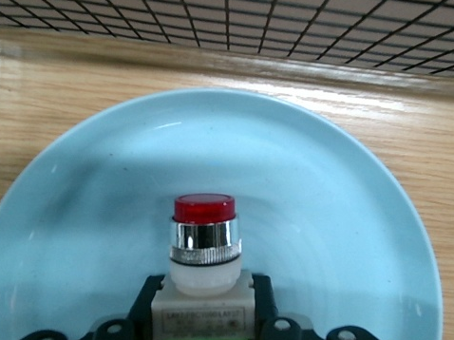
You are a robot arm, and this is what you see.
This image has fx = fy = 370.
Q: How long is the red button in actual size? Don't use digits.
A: Two centimetres
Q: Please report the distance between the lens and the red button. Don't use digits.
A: Fourteen centimetres
